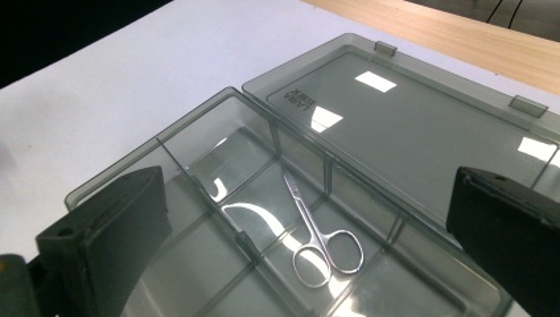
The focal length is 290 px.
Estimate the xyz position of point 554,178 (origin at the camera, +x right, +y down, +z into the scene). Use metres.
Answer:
(0.166, 0.013, 0.172)

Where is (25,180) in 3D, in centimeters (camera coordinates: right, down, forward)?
(-21.5, 1.9, 24.2)

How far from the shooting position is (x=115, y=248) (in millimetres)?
62

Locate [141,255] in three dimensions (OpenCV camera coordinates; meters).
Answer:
(-0.035, 0.025, 0.074)

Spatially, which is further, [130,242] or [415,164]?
[415,164]

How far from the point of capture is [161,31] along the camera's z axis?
0.360 meters

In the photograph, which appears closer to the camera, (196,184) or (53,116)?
(196,184)

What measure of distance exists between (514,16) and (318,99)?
1316 mm

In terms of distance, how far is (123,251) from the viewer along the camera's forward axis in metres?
0.065

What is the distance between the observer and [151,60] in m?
0.324

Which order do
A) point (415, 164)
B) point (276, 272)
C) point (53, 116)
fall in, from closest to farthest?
point (276, 272), point (415, 164), point (53, 116)

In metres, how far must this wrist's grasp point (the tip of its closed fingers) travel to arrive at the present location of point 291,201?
0.083

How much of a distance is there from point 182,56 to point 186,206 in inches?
7.54

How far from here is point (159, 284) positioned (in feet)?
0.568

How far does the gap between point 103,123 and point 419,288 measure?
287 millimetres

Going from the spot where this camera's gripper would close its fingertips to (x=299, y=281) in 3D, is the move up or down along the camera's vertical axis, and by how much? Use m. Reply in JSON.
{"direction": "down", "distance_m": 0.064}

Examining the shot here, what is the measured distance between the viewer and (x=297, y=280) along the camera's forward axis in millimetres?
162

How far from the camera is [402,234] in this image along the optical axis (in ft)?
0.548

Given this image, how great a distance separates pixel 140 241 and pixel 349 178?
121mm

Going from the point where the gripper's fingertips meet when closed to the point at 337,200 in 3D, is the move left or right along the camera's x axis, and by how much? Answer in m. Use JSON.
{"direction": "right", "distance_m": 0.029}

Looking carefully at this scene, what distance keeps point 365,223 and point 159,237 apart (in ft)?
0.420

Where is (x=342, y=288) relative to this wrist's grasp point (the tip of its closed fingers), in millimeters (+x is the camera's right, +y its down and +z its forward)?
(26, 65, 44)

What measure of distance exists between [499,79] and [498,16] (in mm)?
1248

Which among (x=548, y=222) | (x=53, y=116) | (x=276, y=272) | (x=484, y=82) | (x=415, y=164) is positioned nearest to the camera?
(x=548, y=222)

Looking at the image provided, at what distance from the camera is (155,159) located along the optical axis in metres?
0.197

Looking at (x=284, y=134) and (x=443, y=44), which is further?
(x=443, y=44)

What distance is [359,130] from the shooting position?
21.7 centimetres
